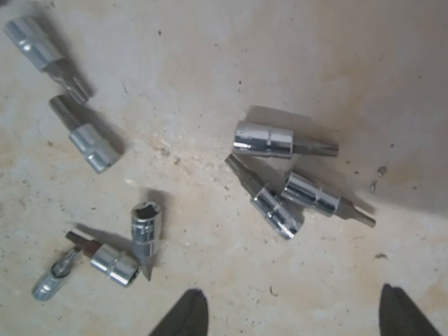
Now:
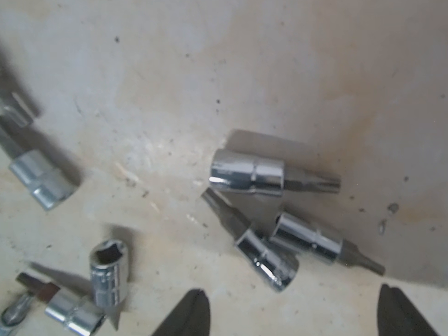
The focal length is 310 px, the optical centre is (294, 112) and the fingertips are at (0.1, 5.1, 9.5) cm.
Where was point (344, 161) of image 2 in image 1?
[341, 131]
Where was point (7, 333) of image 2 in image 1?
[56, 284]
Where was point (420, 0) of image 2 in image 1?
[400, 0]
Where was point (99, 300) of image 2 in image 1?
[137, 251]
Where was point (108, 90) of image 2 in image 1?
[150, 73]
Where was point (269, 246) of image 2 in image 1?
[280, 202]
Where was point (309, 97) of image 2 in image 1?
[313, 78]
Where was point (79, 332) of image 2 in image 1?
[119, 280]
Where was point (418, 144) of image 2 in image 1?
[401, 116]
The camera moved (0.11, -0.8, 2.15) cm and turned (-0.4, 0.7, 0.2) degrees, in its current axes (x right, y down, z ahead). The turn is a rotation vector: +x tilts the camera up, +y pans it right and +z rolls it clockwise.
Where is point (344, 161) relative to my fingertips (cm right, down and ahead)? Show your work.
Same point in image 1: (341, 131)
Lens distortion: small
With the camera's turn undone = (341, 131) rotated by (0.4, -0.7, -0.2) degrees = (337, 129)
Parallax in y = 129 − 161 = -32 px
Pixels from centre = 129 − 112 = 17 px
Depth = (focal length × move down − pixels from centre × move ahead) ÷ parallax = (310 × (-0.8) − 17 × 2.15) ÷ (-32) = (-248 − 36.55) ÷ (-32) = -284.55 ÷ (-32) = 8.9 cm
Right of the camera = (x − centre x) × depth ÷ focal length = (344 − 294) × 8.9 ÷ 310 = 1.4 cm
Down from the camera = (y − centre y) × depth ÷ focal length = (161 − 112) × 8.9 ÷ 310 = 1.4 cm
Offset = (right, down, depth) − fingertips = (1.4, 1.4, 8.9) − (0.1, 5.1, 9.5) = (1.3, -3.7, -0.6) cm
If I closed now, would that point be between the fingertips? no
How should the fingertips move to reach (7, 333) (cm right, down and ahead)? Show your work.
Same point in image 1: (56, 284)
Lens distortion: small
With the camera's turn undone = (56, 284) rotated by (0.4, -0.7, -0.2) degrees = (51, 284)
Parallax in y = 284 − 333 = -49 px
Pixels from centre = 284 − 112 = 172 px
Depth = (focal length × move down − pixels from centre × move ahead) ÷ parallax = (310 × (-0.8) − 172 × 2.15) ÷ (-49) = (-248 − 369.8) ÷ (-49) = -617.8 ÷ (-49) = 12.6 cm
Right of the camera ≈ -11.7 cm
Down from the camera ≈ 8.4 cm
Offset = (right, down, depth) − fingertips = (-11.7, 8.4, 12.6) − (0.1, 5.1, 9.5) = (-11.8, 3.3, 3.1) cm
If I closed now, would that point be between the fingertips? no
